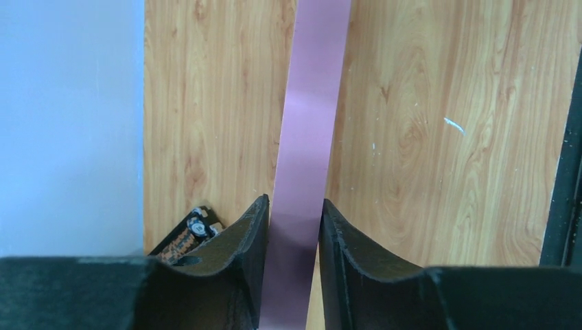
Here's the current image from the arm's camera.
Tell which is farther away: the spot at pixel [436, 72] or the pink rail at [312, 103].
spot at pixel [436, 72]
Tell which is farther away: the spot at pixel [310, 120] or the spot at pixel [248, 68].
spot at pixel [248, 68]
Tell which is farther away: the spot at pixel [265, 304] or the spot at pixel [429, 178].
spot at pixel [429, 178]
